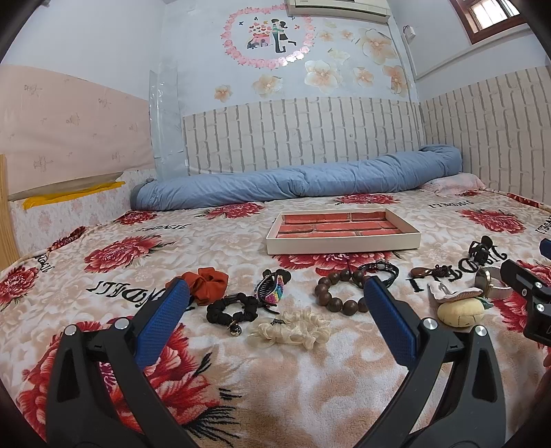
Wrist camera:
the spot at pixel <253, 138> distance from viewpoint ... 54 in
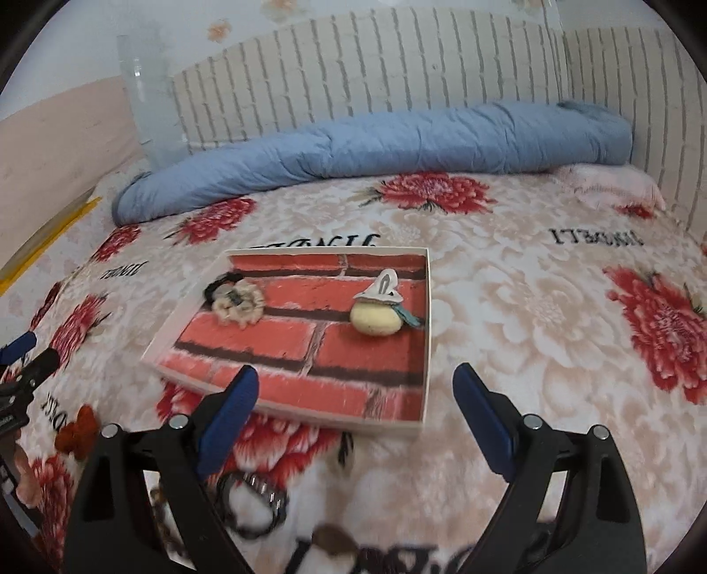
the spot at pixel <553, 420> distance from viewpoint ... 7 in
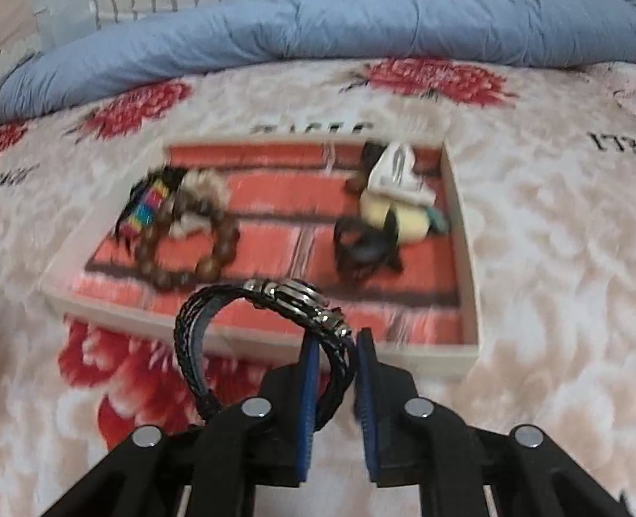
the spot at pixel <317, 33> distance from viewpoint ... 24 in
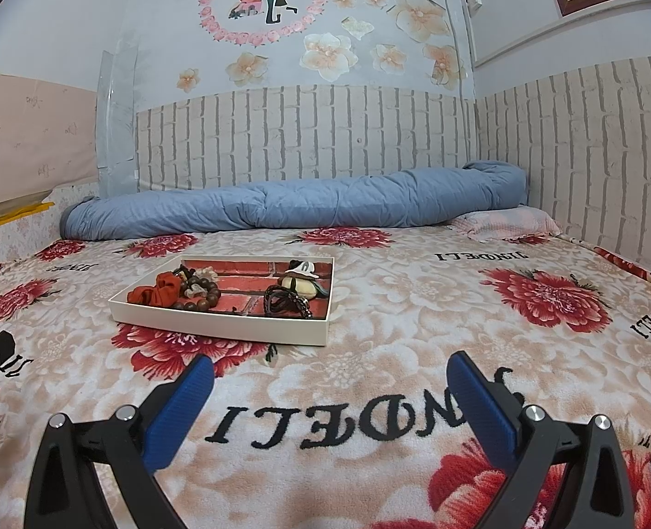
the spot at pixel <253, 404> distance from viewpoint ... 9 in
